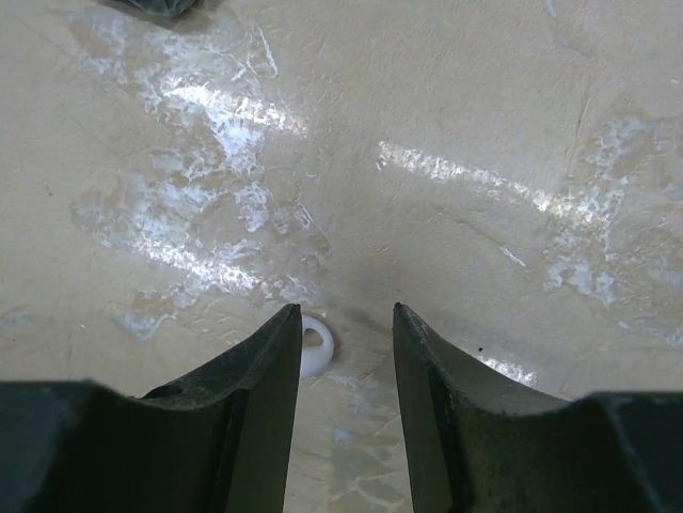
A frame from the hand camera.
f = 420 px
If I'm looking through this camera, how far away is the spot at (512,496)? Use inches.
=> 2
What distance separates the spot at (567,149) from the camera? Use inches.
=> 7
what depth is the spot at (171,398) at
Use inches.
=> 3
